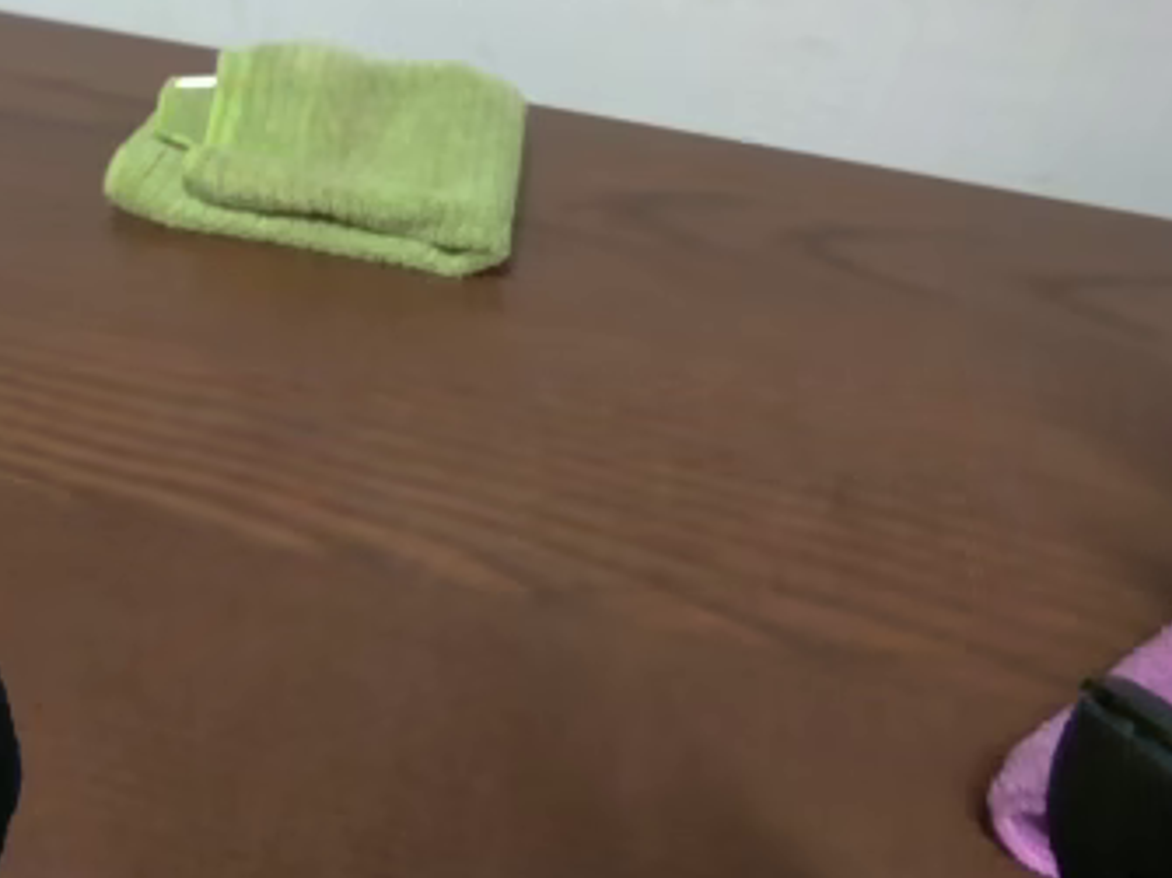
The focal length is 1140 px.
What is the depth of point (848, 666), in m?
0.318
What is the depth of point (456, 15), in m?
0.620
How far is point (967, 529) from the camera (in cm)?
37.2
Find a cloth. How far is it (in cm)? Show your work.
Location: (344, 152)
Endpoints: (152, 116), (514, 180)
Apparent size = √((514 - 152)² + (180 - 116)²) = 368 px
Physical size ≈ 15.9 cm
Depth = focal length · physical size / apparent size = 1140 · 15.9 / 368 = 49.3 cm
